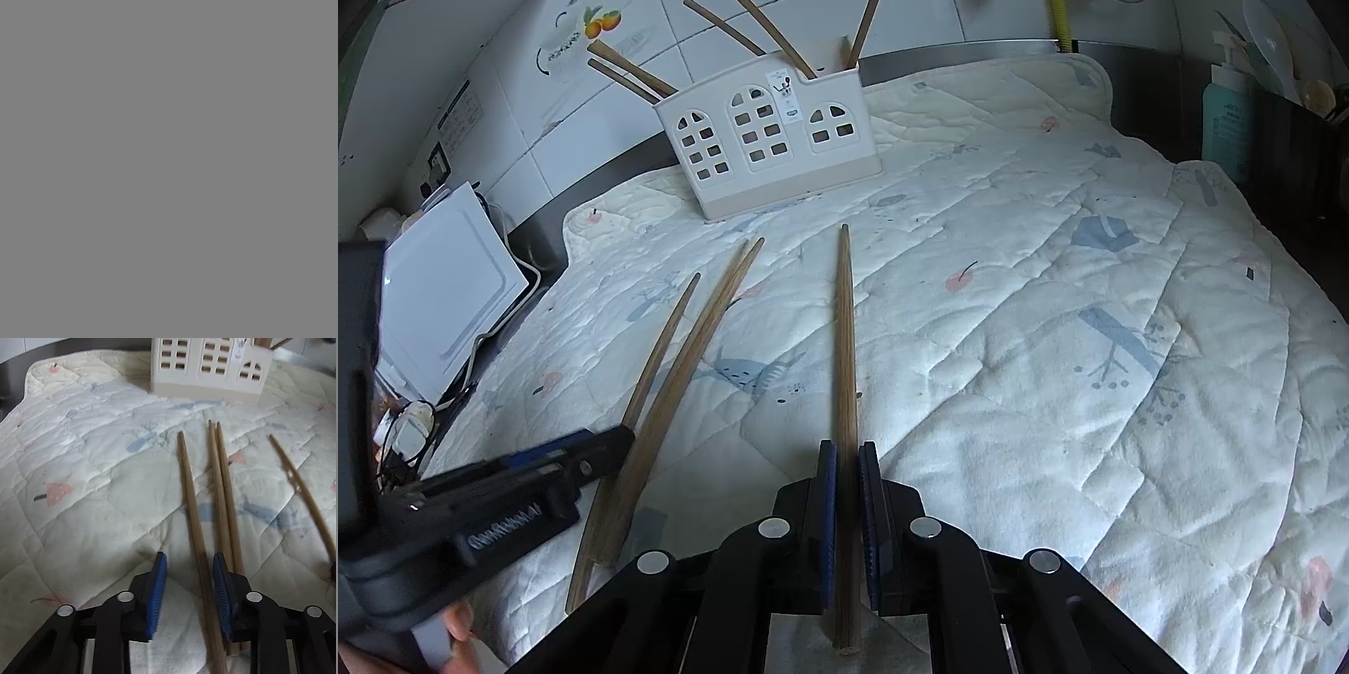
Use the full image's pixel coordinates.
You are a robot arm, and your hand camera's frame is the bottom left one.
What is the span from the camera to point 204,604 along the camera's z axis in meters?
0.11

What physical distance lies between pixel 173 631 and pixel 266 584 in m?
0.07

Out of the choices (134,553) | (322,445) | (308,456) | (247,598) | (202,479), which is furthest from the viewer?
(322,445)

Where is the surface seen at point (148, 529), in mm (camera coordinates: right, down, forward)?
(-14, 16, 143)

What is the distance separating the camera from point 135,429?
0.728ft

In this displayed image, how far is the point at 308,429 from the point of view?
0.852 feet

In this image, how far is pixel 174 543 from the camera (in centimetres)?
13.6

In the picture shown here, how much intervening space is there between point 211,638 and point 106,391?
37.1cm

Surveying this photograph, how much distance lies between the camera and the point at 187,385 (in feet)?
0.91

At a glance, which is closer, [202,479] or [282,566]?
[282,566]

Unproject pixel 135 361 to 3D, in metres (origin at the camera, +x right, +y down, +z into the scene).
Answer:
(-0.071, -0.277, 0.316)

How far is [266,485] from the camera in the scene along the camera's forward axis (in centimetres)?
17.1

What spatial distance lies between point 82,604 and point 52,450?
173 mm

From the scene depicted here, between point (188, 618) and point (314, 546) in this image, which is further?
point (314, 546)

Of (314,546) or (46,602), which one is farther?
(314,546)

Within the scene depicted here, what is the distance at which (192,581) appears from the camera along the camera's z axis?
120 mm

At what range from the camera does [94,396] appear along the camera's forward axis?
29.3 centimetres

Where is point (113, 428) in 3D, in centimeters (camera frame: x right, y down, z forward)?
(-6.7, -9.2, 22.4)

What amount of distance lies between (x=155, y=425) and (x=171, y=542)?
154 millimetres

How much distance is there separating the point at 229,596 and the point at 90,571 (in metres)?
0.09

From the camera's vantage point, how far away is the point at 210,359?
237 mm

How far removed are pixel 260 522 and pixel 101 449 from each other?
0.17 metres

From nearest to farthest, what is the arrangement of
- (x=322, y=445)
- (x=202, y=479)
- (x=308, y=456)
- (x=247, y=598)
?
(x=247, y=598), (x=202, y=479), (x=308, y=456), (x=322, y=445)
